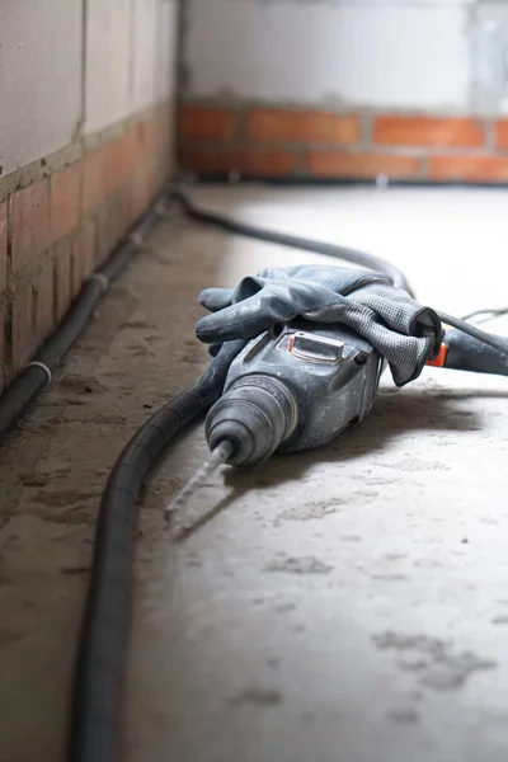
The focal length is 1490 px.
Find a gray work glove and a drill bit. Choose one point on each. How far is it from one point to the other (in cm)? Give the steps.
Gray work glove: pixel (320, 305), depth ≈ 127.8 cm
Drill bit: pixel (200, 478), depth ≈ 113.0 cm
Difference across the image ≈ 16.9 cm
Depth difference = 127.8 - 113.0 = 14.8 cm
Distance = √(difference across the image² + depth difference²) = √(16.9² + 14.8²) = 22.5 cm
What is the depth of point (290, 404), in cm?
119.8
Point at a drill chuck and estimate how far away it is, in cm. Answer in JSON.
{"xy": [252, 418], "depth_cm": 115.9}
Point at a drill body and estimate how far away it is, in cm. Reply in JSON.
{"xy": [294, 391], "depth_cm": 120.8}
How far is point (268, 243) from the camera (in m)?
2.204
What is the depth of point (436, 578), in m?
1.052
